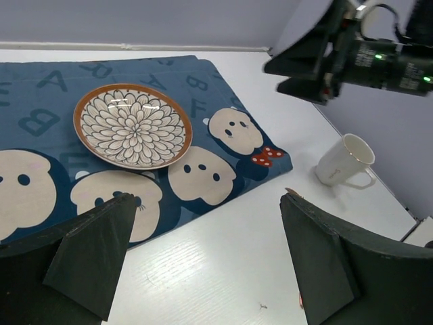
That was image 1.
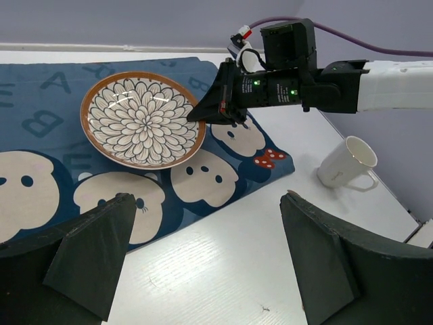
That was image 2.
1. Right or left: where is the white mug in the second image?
right
